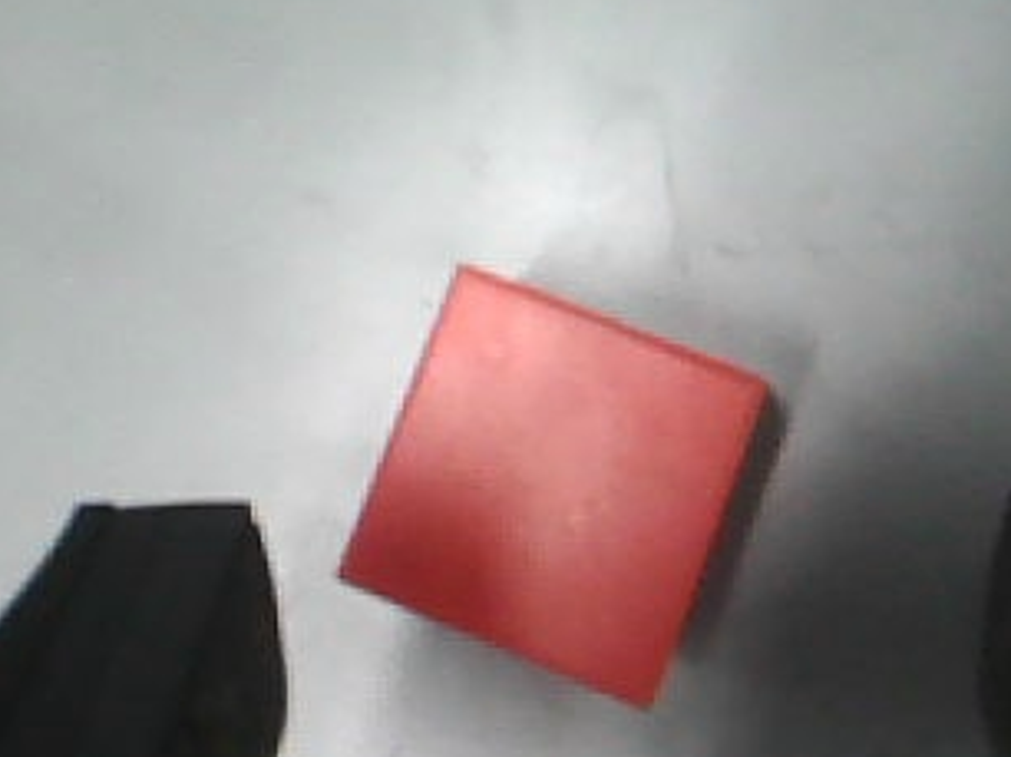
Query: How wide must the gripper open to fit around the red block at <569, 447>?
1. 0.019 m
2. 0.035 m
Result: 2
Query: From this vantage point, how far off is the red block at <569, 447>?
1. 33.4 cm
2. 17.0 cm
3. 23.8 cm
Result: 2
